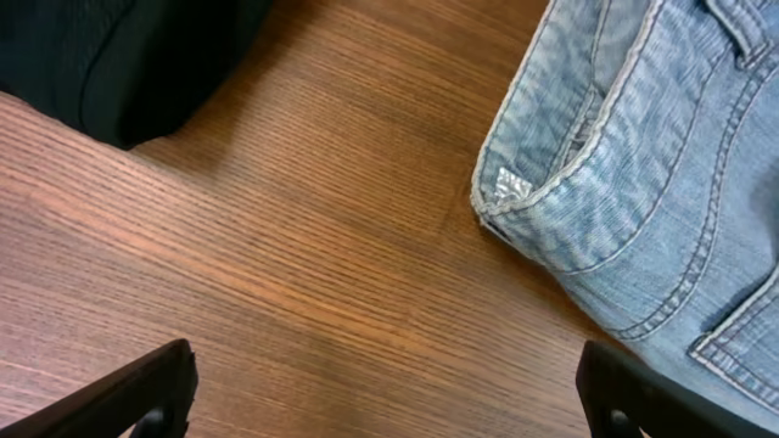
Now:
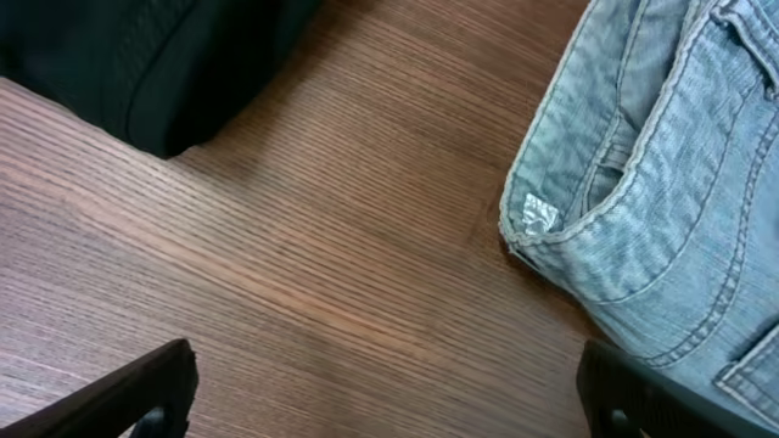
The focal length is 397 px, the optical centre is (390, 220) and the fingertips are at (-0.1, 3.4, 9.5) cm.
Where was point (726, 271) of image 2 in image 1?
[697, 239]
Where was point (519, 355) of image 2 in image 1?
[497, 341]
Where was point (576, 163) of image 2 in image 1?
[550, 138]
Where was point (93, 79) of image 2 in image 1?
[43, 68]
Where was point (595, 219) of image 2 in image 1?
[561, 182]
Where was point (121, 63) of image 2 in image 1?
[70, 49]
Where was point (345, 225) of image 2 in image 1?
[316, 214]
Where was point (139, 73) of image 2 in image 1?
[90, 58]
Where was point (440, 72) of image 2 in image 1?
[409, 58]
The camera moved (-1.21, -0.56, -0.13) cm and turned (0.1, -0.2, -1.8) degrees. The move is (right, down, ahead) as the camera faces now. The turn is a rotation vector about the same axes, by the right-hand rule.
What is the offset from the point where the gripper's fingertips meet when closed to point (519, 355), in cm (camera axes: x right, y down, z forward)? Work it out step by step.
Match in image 1: (497, 341)
Lens distortion: small
Without the rotation = (497, 341) rotated by (-0.1, 0.2, 1.8) degrees = (495, 345)
Parallax in x = 495 - 519 = -24 px
Pixels from centre = 495 - 390 = 105 px
Depth = (focal length × move right - pixels from centre × move ahead) / parallax = (397 × (-1.21) - 105 × (-0.13)) / (-24) = (-480.37 - (-13.65)) / (-24) = -466.72 / (-24) = 19.4 cm
Right of the camera = (x - centre x) × depth / focal length = (519 - 390) × 19.4 / 397 = 6.3 cm
Down from the camera = (y - centre y) × depth / focal length = (355 - 220) × 19.4 / 397 = 6.6 cm
Offset = (right, down, depth) - fingertips = (6.3, 6.6, 19.4) - (-0.1, 3.4, 9.5) = (6.4, 3.2, 9.9) cm
Would closing now pinch that exact spot? no
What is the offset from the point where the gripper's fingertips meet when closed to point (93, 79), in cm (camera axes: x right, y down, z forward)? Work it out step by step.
Match in image 1: (43, 68)
Lens distortion: small
Without the rotation = (43, 68) rotated by (-0.1, 0.2, 1.8) degrees = (51, 58)
Parallax in x = 51 - 93 = -42 px
Pixels from centre = 51 - 390 = -339 px
Depth = (focal length × move right - pixels from centre × move ahead) / parallax = (397 × (-1.21) - (-339) × (-0.13)) / (-42) = (-480.37 - 44.07) / (-42) = -524.44 / (-42) = 12.5 cm
Right of the camera ≈ -9.5 cm
Down from the camera ≈ -4.5 cm
Offset = (right, down, depth) - fingertips = (-9.5, -4.5, 12.5) - (-0.1, 3.4, 9.5) = (-9.4, -7.9, 3.0) cm
Would closing now pinch that exact spot? no
